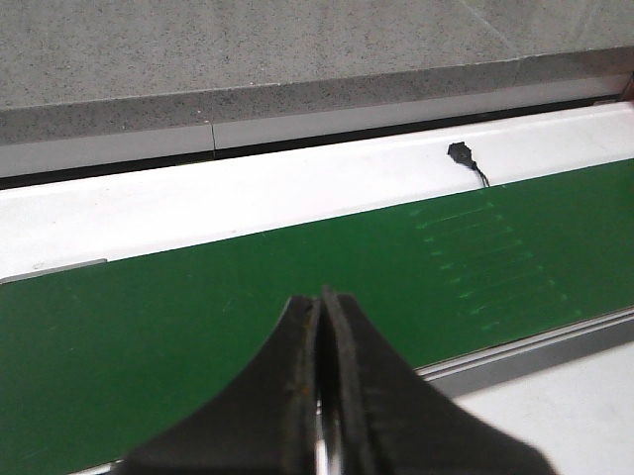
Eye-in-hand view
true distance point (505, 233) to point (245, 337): 236 mm
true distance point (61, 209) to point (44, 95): 113 mm
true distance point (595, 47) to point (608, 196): 258 mm
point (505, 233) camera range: 416 mm
